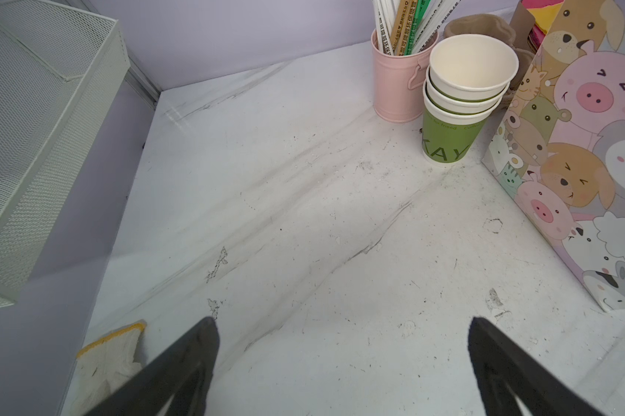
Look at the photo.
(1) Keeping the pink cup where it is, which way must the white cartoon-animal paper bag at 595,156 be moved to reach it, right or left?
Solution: left
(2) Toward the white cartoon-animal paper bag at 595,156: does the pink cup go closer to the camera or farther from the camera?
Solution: closer
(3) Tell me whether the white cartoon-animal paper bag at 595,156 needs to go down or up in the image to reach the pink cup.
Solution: up
